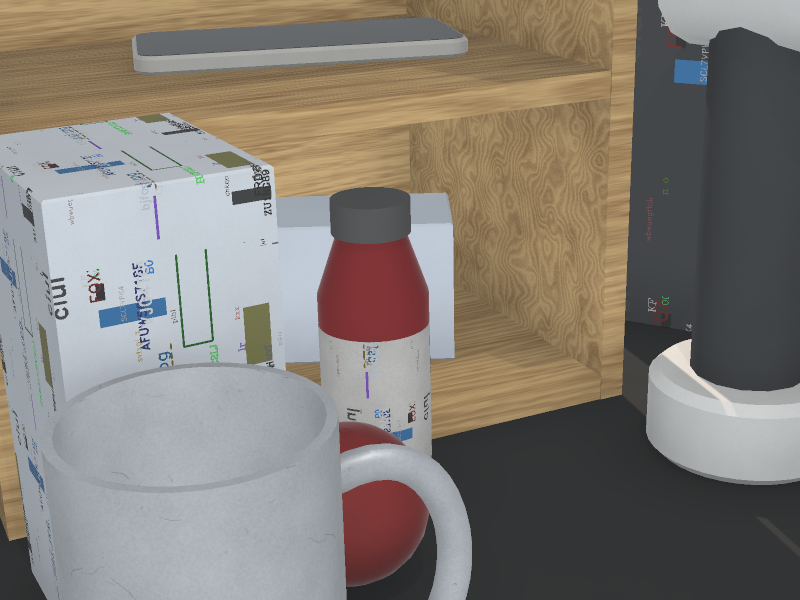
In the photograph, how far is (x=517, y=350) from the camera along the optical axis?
618 mm

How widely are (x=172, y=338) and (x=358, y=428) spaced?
95mm

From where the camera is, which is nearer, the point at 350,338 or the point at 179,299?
the point at 179,299

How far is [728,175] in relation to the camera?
0.49 metres

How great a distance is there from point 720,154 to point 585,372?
13.9 centimetres

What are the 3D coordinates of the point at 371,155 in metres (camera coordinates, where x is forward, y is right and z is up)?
(0.724, -0.016, 0.081)

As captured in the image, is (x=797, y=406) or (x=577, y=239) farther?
(x=577, y=239)

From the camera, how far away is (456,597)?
36.2 centimetres

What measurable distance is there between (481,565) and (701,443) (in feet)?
0.36

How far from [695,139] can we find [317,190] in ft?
0.69

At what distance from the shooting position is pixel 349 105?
49.2 cm

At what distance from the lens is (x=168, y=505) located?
297 millimetres

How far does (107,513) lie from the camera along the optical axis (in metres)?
0.30

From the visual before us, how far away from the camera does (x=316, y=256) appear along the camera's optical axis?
1.935ft

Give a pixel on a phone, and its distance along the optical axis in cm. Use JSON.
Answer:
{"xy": [294, 45], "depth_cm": 56.7}

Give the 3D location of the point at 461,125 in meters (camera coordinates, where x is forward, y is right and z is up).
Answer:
(0.670, 0.032, 0.091)

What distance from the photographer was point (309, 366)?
23.85 inches
